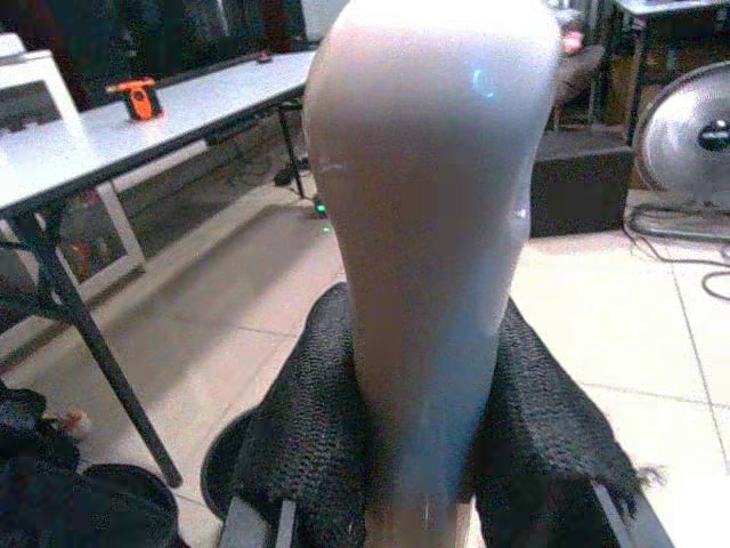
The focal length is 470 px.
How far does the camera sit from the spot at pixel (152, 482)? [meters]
0.854 meters
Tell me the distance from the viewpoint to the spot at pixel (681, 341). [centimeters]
108.2 centimeters
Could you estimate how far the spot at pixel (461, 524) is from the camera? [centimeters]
8.0 centimeters
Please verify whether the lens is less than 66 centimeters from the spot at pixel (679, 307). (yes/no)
no
